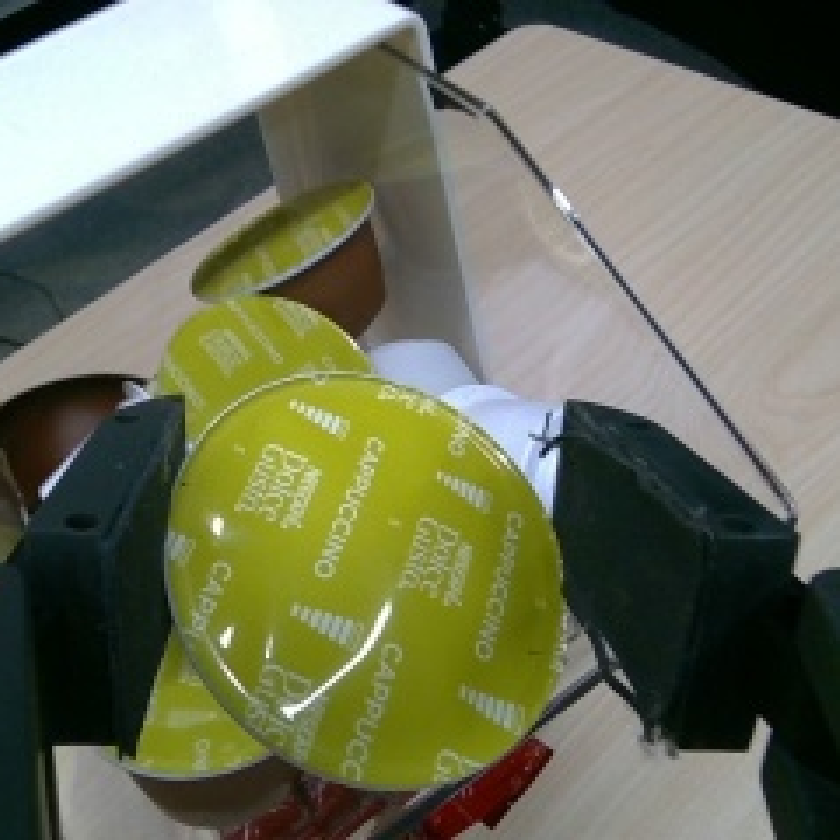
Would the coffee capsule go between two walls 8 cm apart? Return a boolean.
true

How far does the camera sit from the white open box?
around 15.2 cm

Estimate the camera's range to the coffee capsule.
around 9.0 cm

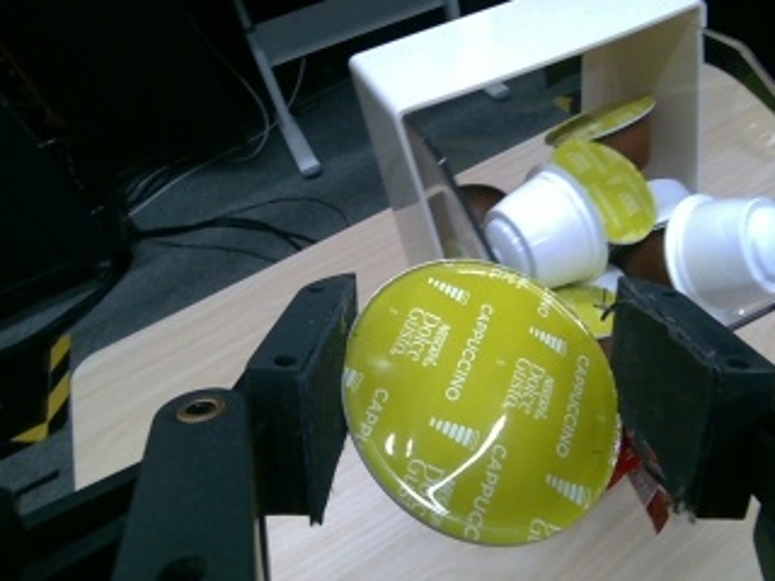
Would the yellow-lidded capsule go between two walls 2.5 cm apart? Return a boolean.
false

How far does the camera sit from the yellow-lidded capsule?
around 8.9 cm

